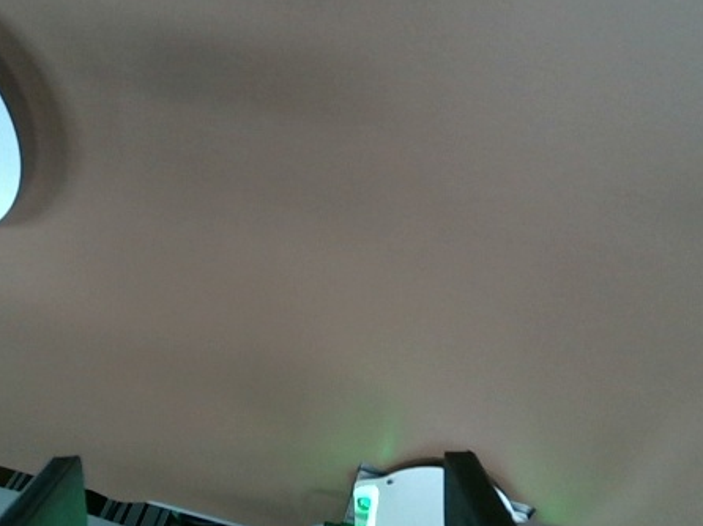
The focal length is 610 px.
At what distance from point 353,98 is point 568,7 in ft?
0.454

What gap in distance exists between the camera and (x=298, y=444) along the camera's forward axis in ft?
2.139

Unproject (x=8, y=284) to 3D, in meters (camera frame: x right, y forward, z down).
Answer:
(-0.336, 0.573, 0.021)

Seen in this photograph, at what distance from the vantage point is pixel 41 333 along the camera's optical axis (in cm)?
60.9

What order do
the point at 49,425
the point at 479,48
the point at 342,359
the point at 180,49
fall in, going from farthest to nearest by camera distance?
the point at 49,425 > the point at 342,359 > the point at 180,49 > the point at 479,48

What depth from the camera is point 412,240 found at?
1.531 ft

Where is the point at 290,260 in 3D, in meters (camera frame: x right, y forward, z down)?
(-0.050, 0.498, -0.002)

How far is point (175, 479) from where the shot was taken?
740 millimetres

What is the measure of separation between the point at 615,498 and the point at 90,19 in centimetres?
62.6

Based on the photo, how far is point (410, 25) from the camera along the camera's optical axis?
0.370m

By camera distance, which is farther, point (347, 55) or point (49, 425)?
point (49, 425)

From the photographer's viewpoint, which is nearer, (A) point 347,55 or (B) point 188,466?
(A) point 347,55

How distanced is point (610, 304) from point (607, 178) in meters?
0.110

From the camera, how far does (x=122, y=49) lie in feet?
1.334

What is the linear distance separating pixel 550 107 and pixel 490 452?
354 mm

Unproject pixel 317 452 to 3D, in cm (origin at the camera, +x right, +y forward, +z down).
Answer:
(-3.7, 65.4, 20.1)

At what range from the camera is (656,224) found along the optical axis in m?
0.429

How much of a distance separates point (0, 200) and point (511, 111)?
1.292 ft

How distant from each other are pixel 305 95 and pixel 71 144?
19.7 centimetres

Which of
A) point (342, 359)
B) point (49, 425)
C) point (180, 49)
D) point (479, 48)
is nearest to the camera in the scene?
point (479, 48)

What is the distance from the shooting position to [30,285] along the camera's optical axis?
22.42 inches

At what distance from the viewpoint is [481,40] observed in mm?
370
